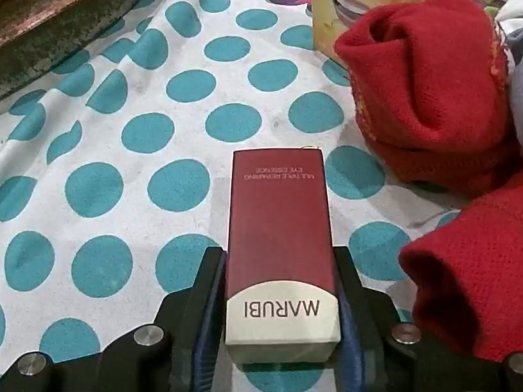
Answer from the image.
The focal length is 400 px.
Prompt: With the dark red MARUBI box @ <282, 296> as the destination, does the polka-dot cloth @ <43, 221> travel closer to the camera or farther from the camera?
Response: Closer.

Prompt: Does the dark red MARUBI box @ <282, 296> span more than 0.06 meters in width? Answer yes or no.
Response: No.

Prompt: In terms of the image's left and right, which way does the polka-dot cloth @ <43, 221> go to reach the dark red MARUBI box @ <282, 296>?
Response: Right.

